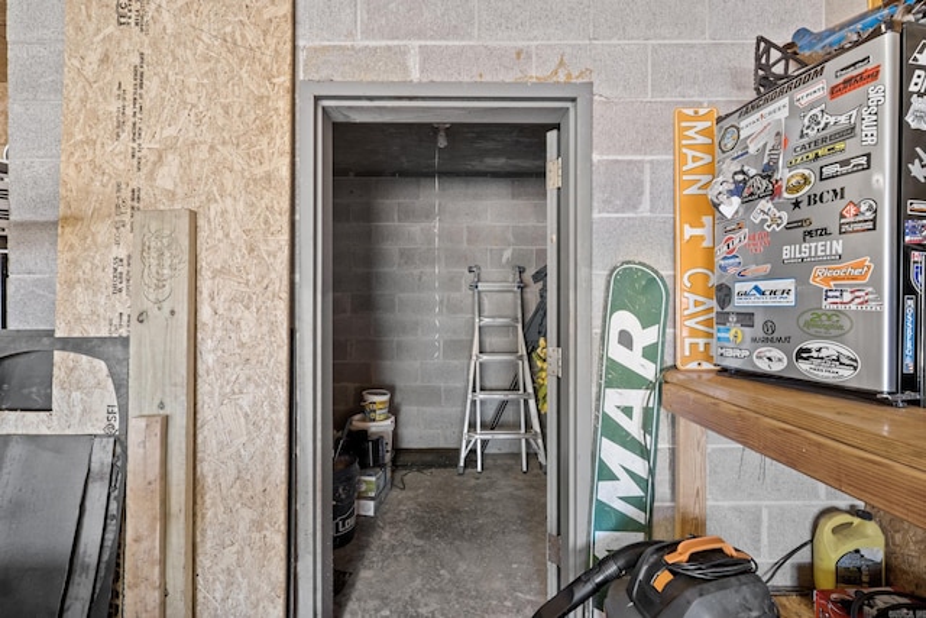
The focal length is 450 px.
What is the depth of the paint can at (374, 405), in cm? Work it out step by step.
Edge pixels: (376, 388), (376, 421)
True span ≈ 24.1 cm
Apparent span = 421 - 388 = 33 px
Depth = focal length · true span / apparent span = 450 · 24.1 / 33 = 328.6 cm
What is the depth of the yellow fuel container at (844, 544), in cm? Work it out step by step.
Edge pixels: (848, 509), (848, 587)
True span ≈ 22.8 cm
Apparent span = 587 - 509 = 78 px
Depth = focal length · true span / apparent span = 450 · 22.8 / 78 = 131.5 cm
